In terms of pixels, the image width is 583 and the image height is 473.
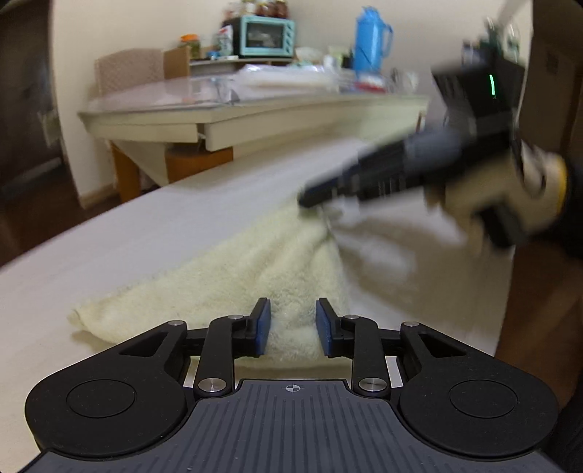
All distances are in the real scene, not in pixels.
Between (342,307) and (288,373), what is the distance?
5.5 centimetres

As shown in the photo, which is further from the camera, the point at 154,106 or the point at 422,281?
the point at 154,106

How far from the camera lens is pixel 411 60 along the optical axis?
3.423 feet

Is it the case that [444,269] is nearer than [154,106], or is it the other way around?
[444,269]

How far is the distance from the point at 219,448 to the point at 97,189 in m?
1.942

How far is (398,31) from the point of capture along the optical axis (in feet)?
3.339

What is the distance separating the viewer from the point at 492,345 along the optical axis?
154 mm

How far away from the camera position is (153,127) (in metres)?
0.325

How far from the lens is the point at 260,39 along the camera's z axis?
1.446 m

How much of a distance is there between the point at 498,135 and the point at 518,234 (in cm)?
8.5

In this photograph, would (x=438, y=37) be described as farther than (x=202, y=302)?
Yes

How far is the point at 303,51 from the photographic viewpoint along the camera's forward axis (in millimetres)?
1060

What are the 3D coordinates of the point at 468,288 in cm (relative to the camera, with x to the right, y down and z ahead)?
(15.5, 4.2, 20.1)

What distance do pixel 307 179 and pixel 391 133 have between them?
573mm

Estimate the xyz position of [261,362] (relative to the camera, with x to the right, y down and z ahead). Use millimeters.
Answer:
(-17, 68, 140)

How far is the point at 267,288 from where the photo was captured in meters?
0.177

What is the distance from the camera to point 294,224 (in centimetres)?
23.9
